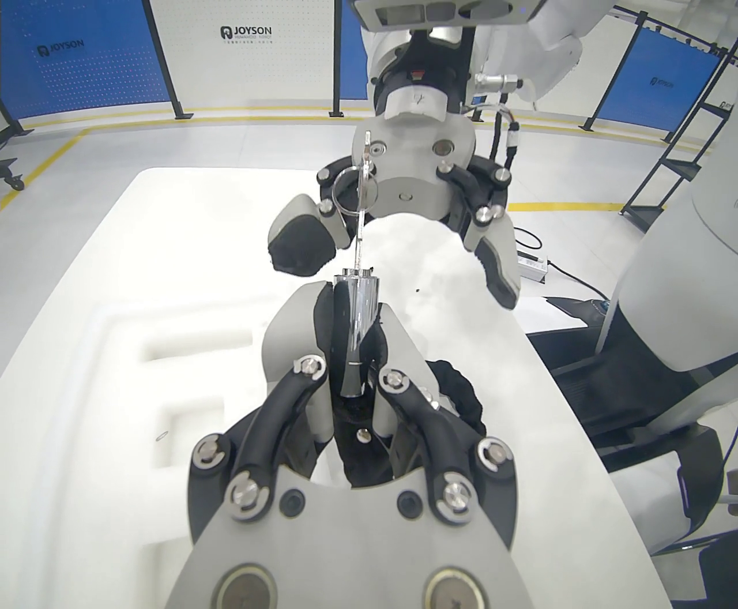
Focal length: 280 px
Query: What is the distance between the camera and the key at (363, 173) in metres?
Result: 0.16
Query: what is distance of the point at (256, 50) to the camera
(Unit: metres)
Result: 2.19
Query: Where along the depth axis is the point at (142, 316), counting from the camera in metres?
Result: 0.28
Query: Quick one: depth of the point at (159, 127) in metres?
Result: 2.29
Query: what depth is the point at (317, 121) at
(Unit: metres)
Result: 2.52
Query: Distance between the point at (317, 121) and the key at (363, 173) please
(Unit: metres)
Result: 2.91
